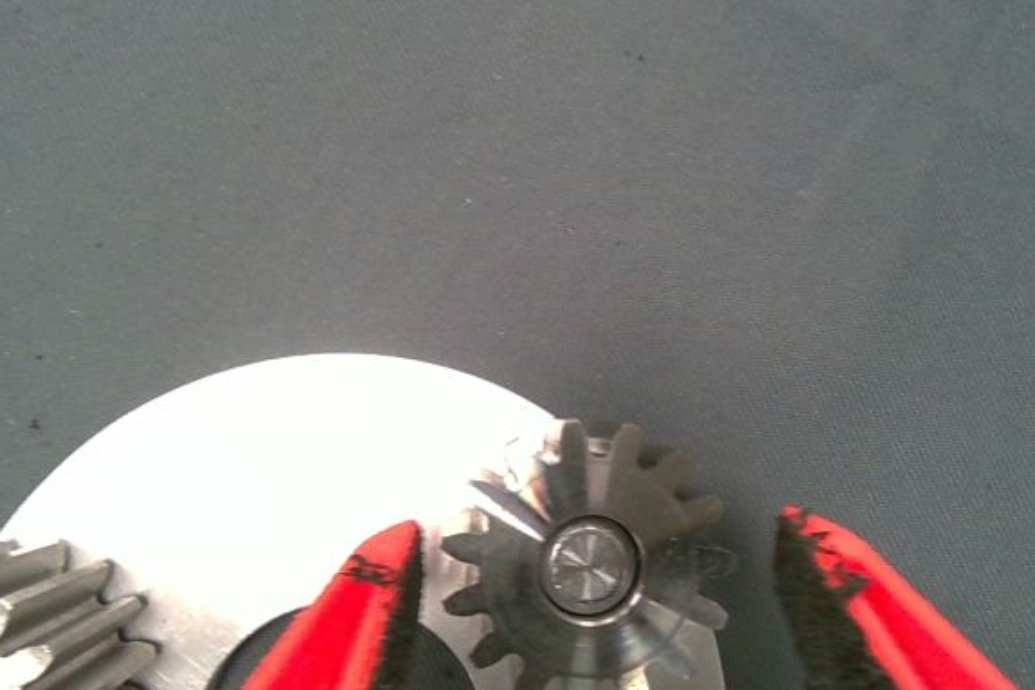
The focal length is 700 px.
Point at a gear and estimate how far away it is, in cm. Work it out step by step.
Pixel: (587, 551)
Edges: (472, 657), (692, 499)
Size in pixels = √((692 - 472)² + (657 - 499)²) = 271 px
Actual size ≈ 3.7 cm
Depth = focal length × actual size / size in pixels = 700 × 3.7 / 271 = 9.6 cm
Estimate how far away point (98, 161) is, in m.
0.128
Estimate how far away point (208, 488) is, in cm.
12.0
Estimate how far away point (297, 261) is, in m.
0.133
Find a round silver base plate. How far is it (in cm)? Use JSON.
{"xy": [233, 492], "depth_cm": 12.0}
